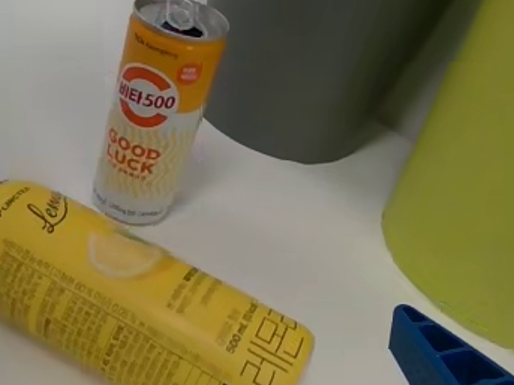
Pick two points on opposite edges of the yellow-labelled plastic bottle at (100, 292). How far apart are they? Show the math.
True span ≈ 6.0 cm
Opposite edges: (67, 354), (132, 235)
Apparent span = √((132 − 67)² + (354 − 235)²) = 136 px
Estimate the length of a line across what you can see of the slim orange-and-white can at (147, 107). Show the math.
True span ≈ 4.8 cm
Opposite edges: (115, 99), (199, 120)
Apparent span = √((199 − 115)² + (120 − 99)²) = 87 px
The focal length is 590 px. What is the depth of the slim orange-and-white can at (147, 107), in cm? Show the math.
Depth = focal length × true span ÷ apparent span = 590 × 4.8 ÷ 87 = 32.6 cm
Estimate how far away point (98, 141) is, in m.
0.426
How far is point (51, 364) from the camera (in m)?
0.281
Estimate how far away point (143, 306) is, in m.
0.247
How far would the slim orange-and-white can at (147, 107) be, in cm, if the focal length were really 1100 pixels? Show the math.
Depth = focal length × true span ÷ apparent span = 1100 × 4.8 ÷ 87 = 60.7 cm
